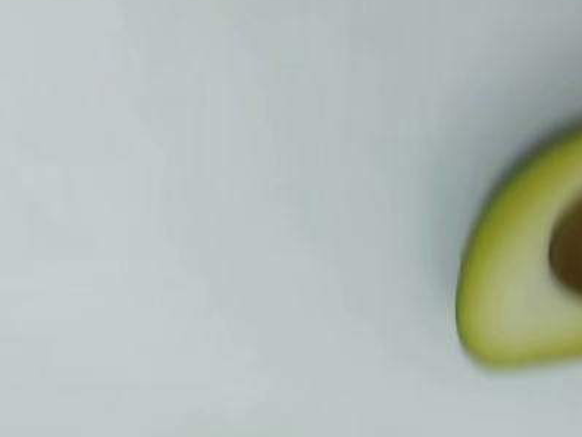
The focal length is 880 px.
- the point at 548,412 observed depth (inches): 10.9
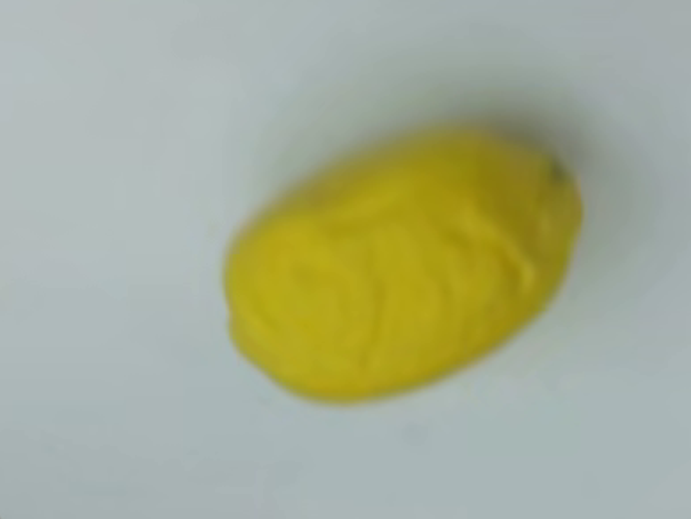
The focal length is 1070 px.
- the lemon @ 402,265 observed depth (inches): 8.5
